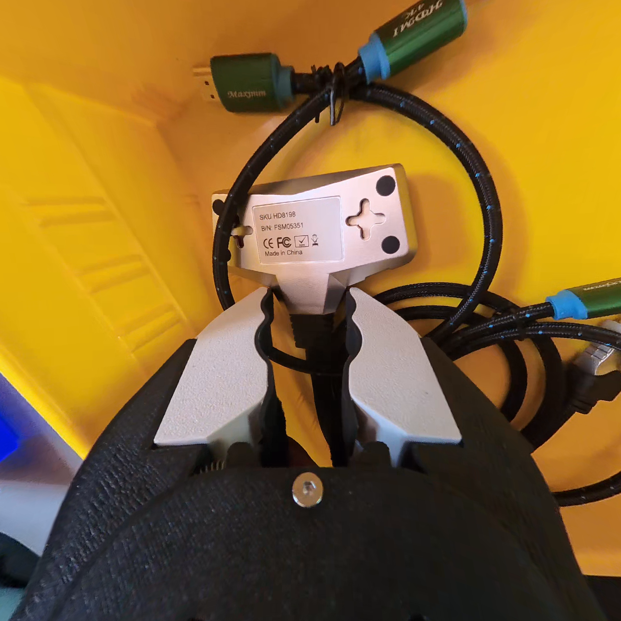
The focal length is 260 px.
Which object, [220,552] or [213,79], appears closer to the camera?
[220,552]

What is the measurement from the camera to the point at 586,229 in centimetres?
11.1

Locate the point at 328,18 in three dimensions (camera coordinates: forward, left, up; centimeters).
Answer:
(10.2, -0.7, 11.4)

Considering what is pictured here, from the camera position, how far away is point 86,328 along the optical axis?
0.084m

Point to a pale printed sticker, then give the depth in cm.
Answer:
[297, 231], 11.6 cm

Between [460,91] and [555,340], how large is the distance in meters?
0.123

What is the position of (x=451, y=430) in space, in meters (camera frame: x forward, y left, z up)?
(0.063, -0.034, -0.029)

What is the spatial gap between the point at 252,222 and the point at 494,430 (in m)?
0.116

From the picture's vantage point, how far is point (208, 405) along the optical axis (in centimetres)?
7.0

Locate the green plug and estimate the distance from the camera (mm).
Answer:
[248,86], 104 mm

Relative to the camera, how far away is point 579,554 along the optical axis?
0.128 metres

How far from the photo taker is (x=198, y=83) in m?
0.113

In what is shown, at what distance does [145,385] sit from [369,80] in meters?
0.129

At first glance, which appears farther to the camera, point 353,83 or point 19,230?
point 353,83

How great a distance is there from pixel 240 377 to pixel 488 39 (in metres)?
0.148

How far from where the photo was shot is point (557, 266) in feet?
0.389

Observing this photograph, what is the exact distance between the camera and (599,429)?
5.70 inches

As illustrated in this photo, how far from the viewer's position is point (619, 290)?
0.100 m

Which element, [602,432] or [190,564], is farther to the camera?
[602,432]
